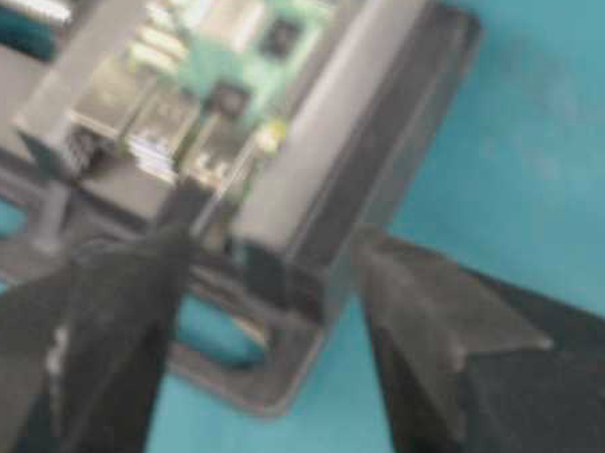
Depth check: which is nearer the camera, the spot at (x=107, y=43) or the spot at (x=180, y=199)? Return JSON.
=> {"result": "spot at (x=180, y=199)"}
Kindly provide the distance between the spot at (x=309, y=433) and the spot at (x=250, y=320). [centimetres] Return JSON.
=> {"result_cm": 4.0}
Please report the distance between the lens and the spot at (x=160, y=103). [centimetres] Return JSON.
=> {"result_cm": 25.2}
